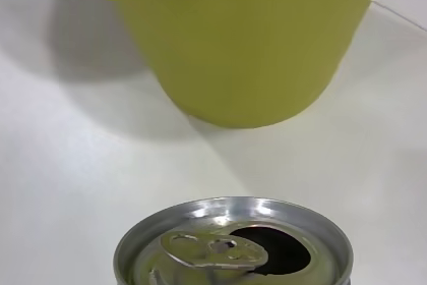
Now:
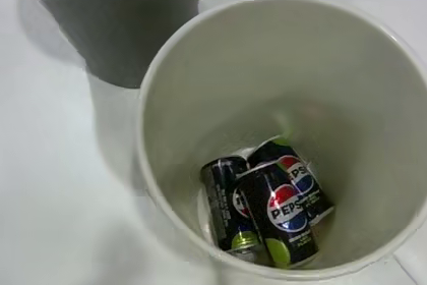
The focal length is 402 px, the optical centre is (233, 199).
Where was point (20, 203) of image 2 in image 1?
out of view
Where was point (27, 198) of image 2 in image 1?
out of view
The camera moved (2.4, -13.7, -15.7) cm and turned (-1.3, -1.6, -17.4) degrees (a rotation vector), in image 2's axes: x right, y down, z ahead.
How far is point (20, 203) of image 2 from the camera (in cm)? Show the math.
Same point in image 1: out of view, so can't triangulate
Depth by eye ≈ 47.5 cm
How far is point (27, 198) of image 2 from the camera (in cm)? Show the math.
Same point in image 1: out of view, so can't triangulate
Depth by eye ≈ 47.7 cm
